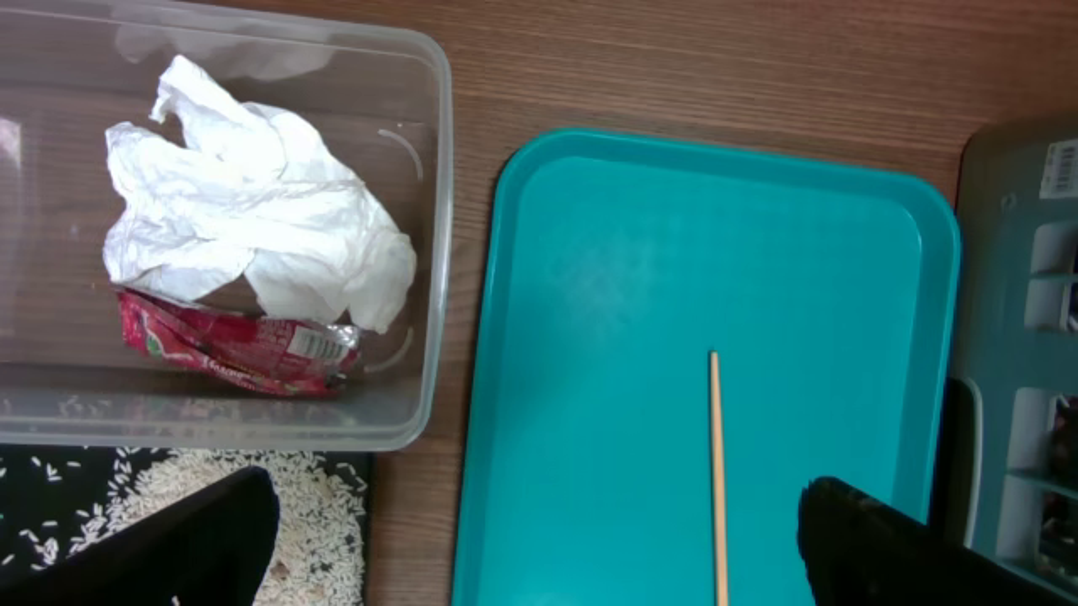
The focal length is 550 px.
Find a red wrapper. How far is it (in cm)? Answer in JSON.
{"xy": [275, 356], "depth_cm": 30.8}
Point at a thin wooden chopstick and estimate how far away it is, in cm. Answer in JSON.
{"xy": [716, 388], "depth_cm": 35.3}
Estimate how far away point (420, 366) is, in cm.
33.2
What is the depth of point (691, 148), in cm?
33.4
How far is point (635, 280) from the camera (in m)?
0.35
